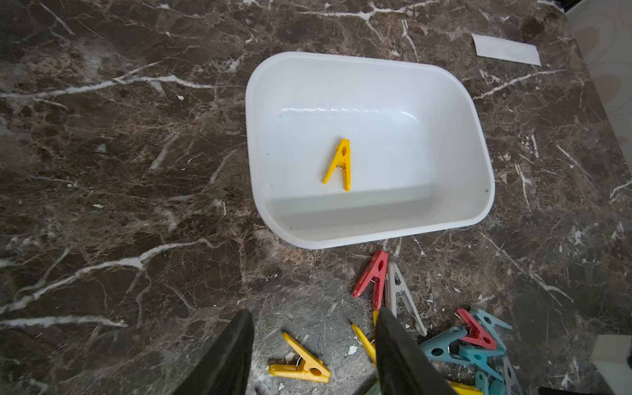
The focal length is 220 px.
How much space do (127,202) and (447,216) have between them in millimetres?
317

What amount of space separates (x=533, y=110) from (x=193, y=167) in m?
0.53

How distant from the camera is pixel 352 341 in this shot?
0.22 metres

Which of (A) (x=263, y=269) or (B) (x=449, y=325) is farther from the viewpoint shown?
(B) (x=449, y=325)

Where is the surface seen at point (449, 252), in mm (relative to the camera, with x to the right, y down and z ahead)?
(170, 64, 276)

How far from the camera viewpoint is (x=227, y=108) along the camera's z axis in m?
0.24

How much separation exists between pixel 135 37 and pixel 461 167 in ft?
1.24

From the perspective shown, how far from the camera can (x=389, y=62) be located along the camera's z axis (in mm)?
223

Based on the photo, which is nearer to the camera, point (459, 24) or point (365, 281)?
point (365, 281)

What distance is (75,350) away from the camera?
17.0 cm

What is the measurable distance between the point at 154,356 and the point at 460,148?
35.6 centimetres

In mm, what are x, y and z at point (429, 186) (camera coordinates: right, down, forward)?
(150, -13, 283)

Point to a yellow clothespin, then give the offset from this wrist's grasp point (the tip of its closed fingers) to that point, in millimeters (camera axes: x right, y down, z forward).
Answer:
[304, 366], offset (-8, 91, 103)

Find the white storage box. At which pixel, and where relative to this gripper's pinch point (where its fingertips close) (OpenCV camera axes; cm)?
(252, 136), offset (-4.7, -9.4, 7.7)

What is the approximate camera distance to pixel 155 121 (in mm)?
218

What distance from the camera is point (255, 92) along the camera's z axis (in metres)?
0.19

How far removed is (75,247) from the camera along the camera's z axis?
0.598ft

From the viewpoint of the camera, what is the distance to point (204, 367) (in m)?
0.07

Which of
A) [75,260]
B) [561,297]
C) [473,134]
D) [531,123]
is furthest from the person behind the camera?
[531,123]
